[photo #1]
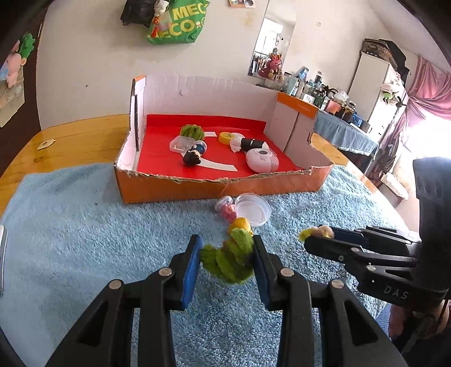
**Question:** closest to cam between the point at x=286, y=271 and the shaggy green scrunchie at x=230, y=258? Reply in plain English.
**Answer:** In the depth comparison of the point at x=286, y=271 and the shaggy green scrunchie at x=230, y=258, the closer one is the point at x=286, y=271.

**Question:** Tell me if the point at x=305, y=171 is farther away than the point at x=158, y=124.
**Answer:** No.

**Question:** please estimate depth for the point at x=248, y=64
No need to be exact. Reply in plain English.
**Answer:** In this image, the depth of the point at x=248, y=64 is roughly 1.04 metres.

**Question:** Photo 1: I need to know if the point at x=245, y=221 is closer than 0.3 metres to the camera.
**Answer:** Yes.

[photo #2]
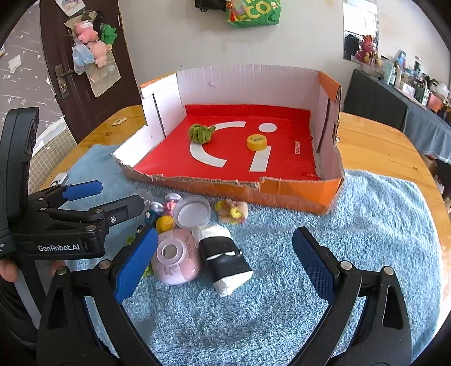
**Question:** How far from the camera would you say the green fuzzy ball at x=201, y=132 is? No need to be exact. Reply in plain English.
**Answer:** The depth of the green fuzzy ball at x=201, y=132 is 0.26 metres.

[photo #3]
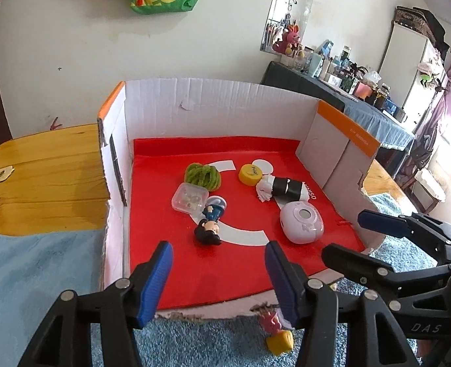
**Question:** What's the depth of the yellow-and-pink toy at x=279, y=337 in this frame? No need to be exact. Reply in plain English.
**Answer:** The distance between the lens and the yellow-and-pink toy at x=279, y=337 is 0.12 metres.

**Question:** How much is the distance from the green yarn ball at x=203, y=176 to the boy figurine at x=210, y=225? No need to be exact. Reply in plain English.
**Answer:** The 3D distance between the green yarn ball at x=203, y=176 and the boy figurine at x=210, y=225 comes to 0.06 metres.

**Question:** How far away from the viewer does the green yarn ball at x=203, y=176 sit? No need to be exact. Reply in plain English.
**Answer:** From the viewpoint of this photo, the green yarn ball at x=203, y=176 is 0.21 metres away.

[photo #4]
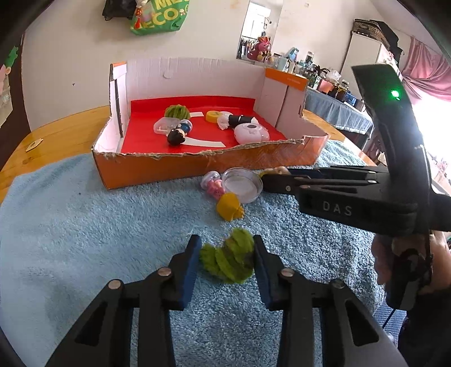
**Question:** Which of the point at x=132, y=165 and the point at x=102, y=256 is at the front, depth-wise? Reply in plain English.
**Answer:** Of the point at x=132, y=165 and the point at x=102, y=256, the shallower in depth is the point at x=102, y=256.

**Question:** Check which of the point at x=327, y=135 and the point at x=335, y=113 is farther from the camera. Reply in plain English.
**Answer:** Of the point at x=327, y=135 and the point at x=335, y=113, the one farther from the camera is the point at x=335, y=113.

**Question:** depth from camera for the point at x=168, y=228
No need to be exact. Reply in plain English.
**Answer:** The picture puts the point at x=168, y=228 at a depth of 0.13 metres.

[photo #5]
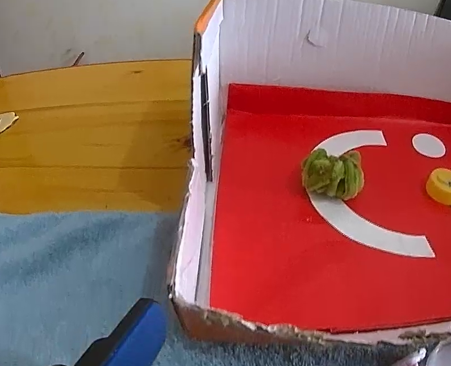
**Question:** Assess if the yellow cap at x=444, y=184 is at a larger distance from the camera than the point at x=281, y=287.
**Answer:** Yes.

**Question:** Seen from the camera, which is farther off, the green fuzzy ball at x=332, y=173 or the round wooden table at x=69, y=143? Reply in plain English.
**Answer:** Of the green fuzzy ball at x=332, y=173 and the round wooden table at x=69, y=143, the one with the larger depth is the round wooden table.

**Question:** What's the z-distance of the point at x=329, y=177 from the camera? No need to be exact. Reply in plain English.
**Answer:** The distance between the lens and the point at x=329, y=177 is 0.21 metres.

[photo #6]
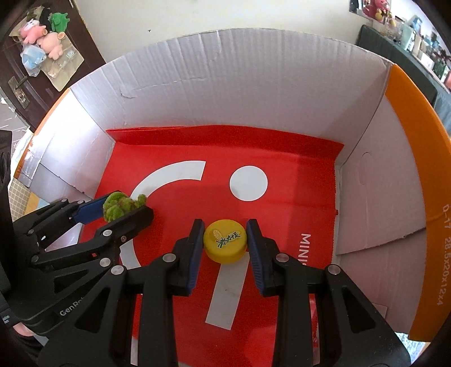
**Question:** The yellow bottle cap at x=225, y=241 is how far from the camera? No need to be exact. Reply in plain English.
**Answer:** The yellow bottle cap at x=225, y=241 is at a depth of 0.10 metres.

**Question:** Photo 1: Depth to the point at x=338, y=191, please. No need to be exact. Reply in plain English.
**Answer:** The point at x=338, y=191 is at a depth of 0.26 metres.

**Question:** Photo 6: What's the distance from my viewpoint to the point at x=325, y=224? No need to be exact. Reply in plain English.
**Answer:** Measured from the camera, the point at x=325, y=224 is 0.13 metres away.

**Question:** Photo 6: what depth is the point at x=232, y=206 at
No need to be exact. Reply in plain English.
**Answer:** The distance from the camera to the point at x=232, y=206 is 0.15 metres.

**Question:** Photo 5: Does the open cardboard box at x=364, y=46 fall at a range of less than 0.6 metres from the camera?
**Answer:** Yes.

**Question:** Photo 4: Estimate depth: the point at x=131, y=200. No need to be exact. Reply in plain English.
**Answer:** Seen from the camera, the point at x=131, y=200 lies at a depth of 0.14 metres.

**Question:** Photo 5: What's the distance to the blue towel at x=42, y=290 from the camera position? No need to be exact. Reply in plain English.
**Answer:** The camera is separated from the blue towel at x=42, y=290 by 0.18 metres.

